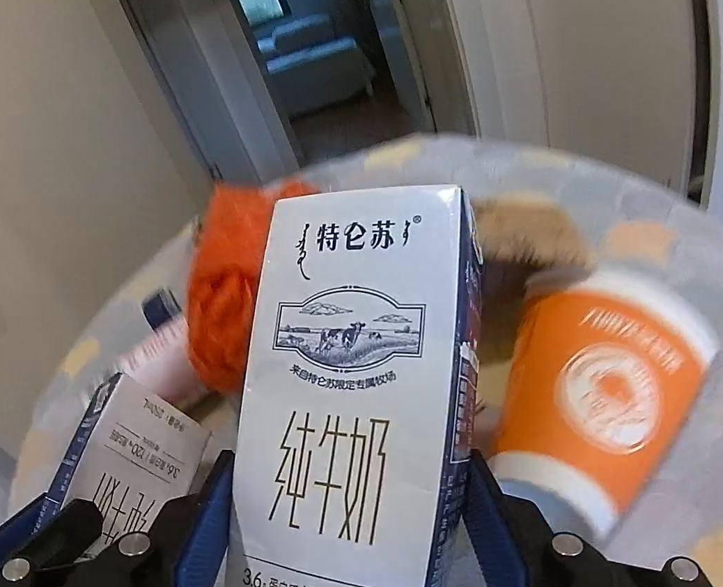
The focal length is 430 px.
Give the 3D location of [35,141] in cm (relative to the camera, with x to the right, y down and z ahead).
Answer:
(-56.2, -29.4, 55.8)

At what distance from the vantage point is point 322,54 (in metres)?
3.231

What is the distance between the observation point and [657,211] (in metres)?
0.261

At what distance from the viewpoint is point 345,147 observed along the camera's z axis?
8.822 ft

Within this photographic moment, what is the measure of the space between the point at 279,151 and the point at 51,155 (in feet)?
5.727

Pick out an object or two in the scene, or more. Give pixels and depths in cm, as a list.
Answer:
- white-faced carton (354, 406): 9.3 cm

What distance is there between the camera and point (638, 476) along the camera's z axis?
118 mm

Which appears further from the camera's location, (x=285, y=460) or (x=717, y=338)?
(x=717, y=338)

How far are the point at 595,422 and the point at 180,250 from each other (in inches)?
15.50

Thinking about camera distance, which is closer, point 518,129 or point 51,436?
point 51,436

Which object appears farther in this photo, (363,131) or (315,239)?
(363,131)

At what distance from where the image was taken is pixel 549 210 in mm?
197

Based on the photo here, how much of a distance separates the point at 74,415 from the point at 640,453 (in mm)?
369

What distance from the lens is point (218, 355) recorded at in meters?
0.167

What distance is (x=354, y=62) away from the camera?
3.292m

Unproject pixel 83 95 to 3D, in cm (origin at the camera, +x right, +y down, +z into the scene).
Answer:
(-56.8, -44.0, 69.4)

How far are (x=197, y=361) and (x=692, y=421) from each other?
0.753 ft

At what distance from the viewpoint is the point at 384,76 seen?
348.6 cm
